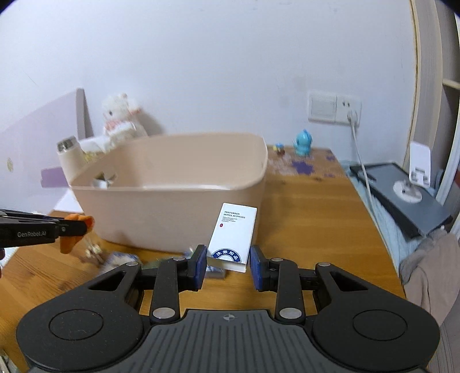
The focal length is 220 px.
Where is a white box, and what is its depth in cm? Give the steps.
Location: (234, 233)
Edge pixels: (212, 233), (251, 241)
Apparent size = sqrt((251 - 212)^2 + (241 - 233)^2) = 40 px
Real size ≈ 2.8 cm
Depth = focal length * real size / apparent size = 220 * 2.8 / 40 = 15.4 cm
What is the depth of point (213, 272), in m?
0.255
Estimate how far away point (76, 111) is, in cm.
59.1
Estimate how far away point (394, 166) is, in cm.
56.2
